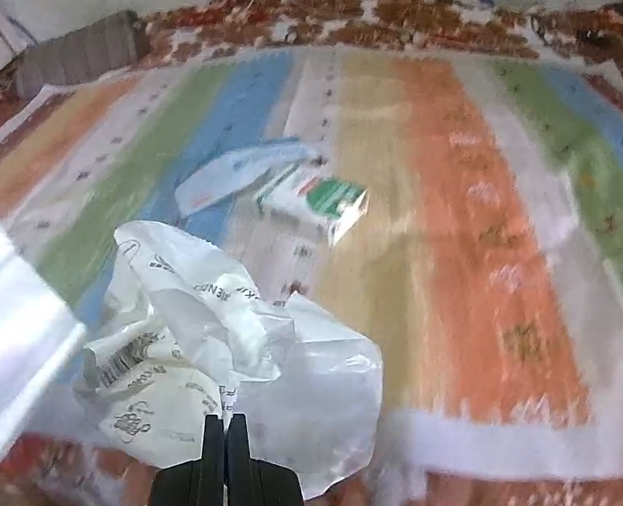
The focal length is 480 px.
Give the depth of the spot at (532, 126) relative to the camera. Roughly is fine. 0.62 m
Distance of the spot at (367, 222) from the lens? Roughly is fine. 0.47 m
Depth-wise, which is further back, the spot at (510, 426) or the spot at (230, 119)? The spot at (230, 119)
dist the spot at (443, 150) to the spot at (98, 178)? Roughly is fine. 0.45 m
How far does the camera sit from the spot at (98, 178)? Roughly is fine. 0.60 m
